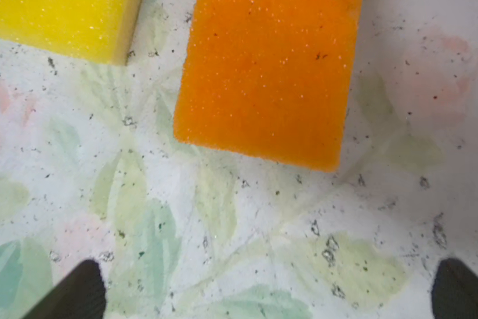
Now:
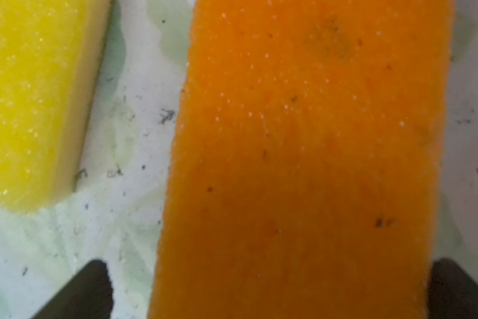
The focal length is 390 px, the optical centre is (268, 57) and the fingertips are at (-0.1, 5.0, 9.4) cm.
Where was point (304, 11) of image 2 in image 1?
out of view
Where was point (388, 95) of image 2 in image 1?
out of view
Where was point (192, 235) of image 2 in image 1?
[203, 63]
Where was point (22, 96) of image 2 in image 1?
out of view
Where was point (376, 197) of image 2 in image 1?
[316, 41]
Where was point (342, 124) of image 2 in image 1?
out of view
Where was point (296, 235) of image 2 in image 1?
[266, 64]
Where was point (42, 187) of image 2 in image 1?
[108, 48]
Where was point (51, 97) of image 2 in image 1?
out of view
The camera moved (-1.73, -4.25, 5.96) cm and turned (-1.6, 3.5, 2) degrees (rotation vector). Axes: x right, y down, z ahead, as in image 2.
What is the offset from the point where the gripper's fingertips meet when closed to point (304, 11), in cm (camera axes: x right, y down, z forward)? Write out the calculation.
In image 1: out of view, so can't triangulate
Depth ≈ 10.0 cm
Right of the camera = (x − centre x) × depth / focal length = (304 − 268) × 10.0 / 390 = 0.9 cm
Down from the camera = (y − centre y) × depth / focal length = (11 − 57) × 10.0 / 390 = -1.2 cm
Offset = (right, down, depth) − fingertips = (0.9, -1.2, 10.0) − (-0.1, 5.0, 9.4) = (1.0, -6.2, 0.6) cm
If I closed now, would that point be between the fingertips? no
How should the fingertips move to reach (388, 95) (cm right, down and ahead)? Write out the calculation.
In image 1: out of view, so can't triangulate
Depth ≈ 9.8 cm
Right of the camera = (x − centre x) × depth / focal length = (388 − 268) × 9.8 / 390 = 3.0 cm
Down from the camera = (y − centre y) × depth / focal length = (95 − 57) × 9.8 / 390 = 1.0 cm
Offset = (right, down, depth) − fingertips = (3.0, 1.0, 9.8) − (-0.1, 5.0, 9.4) = (3.1, -4.0, 0.4) cm
If I closed now, would that point be between the fingertips? no
